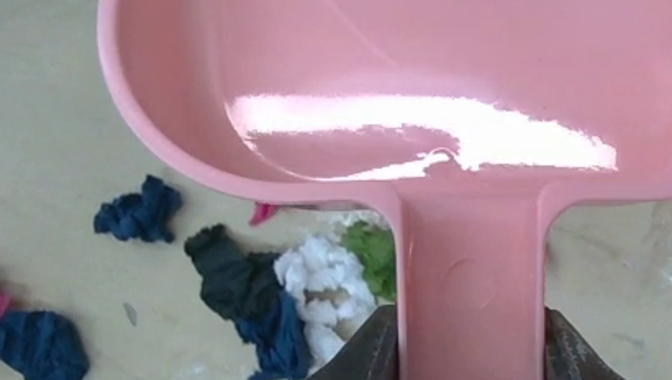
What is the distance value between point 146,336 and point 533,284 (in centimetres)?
34.2

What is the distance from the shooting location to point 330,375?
104 millimetres

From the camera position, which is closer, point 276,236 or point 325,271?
point 325,271

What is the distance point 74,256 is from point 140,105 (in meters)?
0.34

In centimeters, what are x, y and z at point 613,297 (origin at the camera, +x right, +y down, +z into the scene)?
(13.1, 5.1, 31.9)

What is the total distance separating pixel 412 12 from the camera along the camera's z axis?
6.57 inches

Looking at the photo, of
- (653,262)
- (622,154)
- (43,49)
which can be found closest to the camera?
(622,154)

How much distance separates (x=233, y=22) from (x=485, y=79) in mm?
59

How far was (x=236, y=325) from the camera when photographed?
0.38 metres

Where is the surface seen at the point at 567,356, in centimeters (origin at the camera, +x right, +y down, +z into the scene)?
(3.7, 2.6, 10.7)

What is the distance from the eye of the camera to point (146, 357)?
423 mm

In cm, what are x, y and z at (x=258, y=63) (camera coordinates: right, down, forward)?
(-1.7, -2.9, 17.2)

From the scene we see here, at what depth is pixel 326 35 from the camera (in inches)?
6.69

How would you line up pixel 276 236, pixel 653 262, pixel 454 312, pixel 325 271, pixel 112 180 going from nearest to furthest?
pixel 454 312, pixel 653 262, pixel 325 271, pixel 276 236, pixel 112 180

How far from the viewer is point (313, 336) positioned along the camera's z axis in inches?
14.41

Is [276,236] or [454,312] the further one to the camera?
[276,236]

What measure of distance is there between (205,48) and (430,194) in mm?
72

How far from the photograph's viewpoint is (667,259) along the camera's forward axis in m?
0.31

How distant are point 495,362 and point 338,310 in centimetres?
24.6

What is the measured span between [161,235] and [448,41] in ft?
0.94

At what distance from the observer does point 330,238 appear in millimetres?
387

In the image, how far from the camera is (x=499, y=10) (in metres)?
0.16

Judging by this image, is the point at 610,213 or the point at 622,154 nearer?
the point at 622,154
